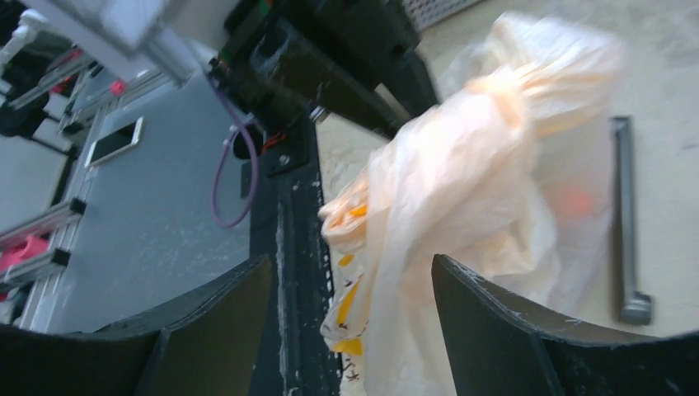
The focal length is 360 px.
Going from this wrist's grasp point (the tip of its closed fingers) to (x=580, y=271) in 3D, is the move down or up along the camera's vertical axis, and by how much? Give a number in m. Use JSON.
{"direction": "down", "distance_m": 0.034}

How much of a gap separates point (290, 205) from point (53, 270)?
0.49 m

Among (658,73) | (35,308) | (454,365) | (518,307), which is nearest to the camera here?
(518,307)

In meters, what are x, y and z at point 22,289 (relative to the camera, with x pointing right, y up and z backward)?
(-0.629, -0.162, -0.667)

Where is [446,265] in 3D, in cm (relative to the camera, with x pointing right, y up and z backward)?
(3.2, -2.2, -12.9)

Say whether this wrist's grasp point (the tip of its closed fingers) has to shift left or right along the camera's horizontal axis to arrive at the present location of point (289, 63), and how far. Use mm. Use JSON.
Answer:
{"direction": "left", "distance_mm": 22}

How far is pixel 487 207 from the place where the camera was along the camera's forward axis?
13.8cm

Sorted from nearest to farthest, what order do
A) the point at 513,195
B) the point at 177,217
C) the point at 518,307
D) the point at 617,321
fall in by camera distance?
the point at 518,307 < the point at 513,195 < the point at 617,321 < the point at 177,217

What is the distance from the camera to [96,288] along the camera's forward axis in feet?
1.87

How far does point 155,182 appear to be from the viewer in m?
0.64

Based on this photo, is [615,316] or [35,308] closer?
[615,316]

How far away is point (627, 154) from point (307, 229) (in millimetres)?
344

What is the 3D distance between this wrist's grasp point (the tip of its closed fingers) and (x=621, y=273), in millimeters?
253

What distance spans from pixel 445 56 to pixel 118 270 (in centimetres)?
59.9

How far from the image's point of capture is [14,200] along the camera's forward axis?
81.82 inches

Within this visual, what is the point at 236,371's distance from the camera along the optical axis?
0.10 meters

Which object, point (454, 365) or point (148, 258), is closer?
point (454, 365)

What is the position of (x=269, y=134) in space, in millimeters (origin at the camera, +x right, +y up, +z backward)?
(-134, 106, -557)

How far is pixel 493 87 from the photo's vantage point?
0.449 feet

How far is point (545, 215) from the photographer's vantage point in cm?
17.2

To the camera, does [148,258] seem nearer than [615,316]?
No

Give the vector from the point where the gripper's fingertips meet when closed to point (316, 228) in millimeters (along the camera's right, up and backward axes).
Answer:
(-47, -6, -300)

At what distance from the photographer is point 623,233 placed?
292 millimetres

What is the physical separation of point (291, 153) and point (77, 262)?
1.460 ft

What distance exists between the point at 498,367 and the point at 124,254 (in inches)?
25.41

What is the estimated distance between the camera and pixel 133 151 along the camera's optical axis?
71.9 centimetres

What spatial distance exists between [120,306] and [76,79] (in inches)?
42.50
